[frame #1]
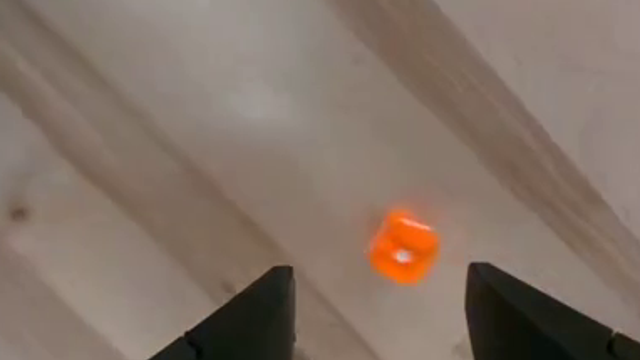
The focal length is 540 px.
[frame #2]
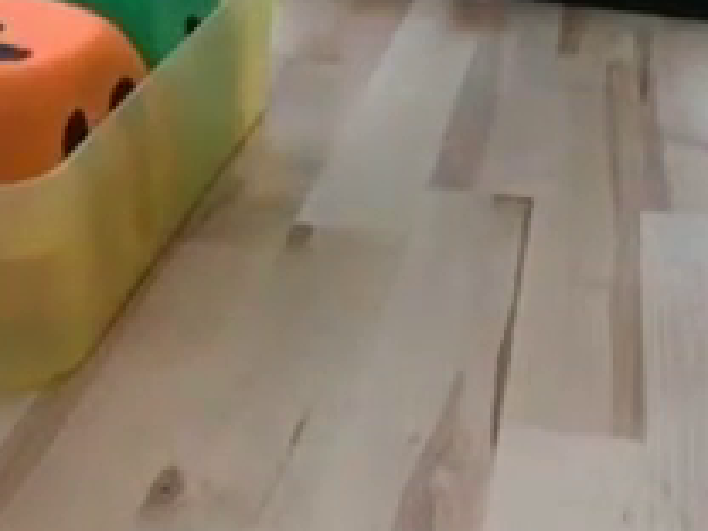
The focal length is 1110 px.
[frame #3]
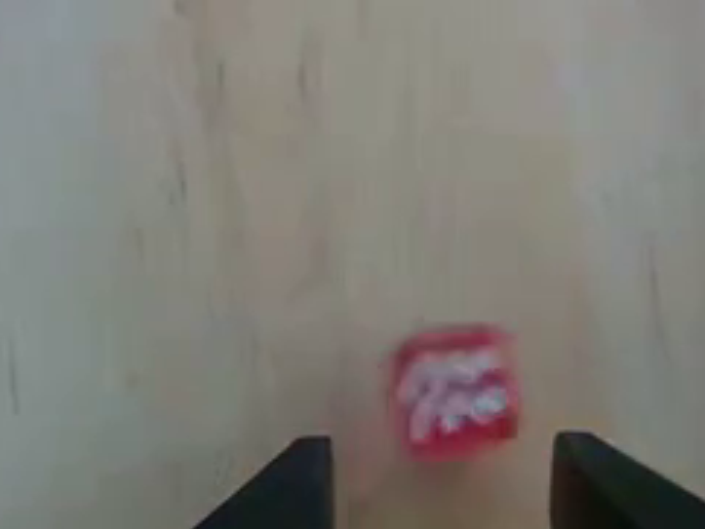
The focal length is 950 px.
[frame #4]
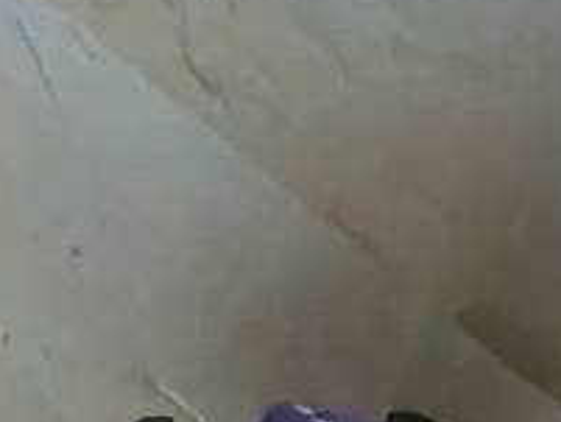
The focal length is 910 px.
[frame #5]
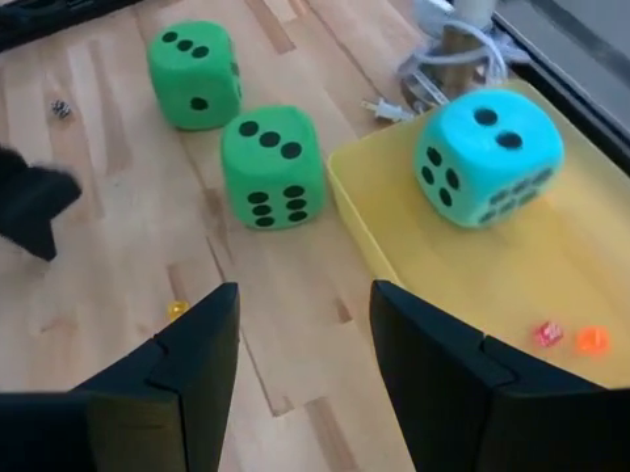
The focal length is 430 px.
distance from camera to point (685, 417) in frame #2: 31.6 centimeters.
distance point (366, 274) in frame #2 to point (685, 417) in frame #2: 12.6 centimeters.
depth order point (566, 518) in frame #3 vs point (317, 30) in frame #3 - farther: Point (317, 30) in frame #3.
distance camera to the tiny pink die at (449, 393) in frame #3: 12.2 centimeters.
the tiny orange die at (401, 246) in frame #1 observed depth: 14.6 centimeters.
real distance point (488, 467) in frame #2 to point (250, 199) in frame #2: 17.9 centimeters.
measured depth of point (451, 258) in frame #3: 12.6 centimeters.
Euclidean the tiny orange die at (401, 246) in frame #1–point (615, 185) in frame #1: 5.9 centimeters.
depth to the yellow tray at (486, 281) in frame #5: 36.5 centimeters.
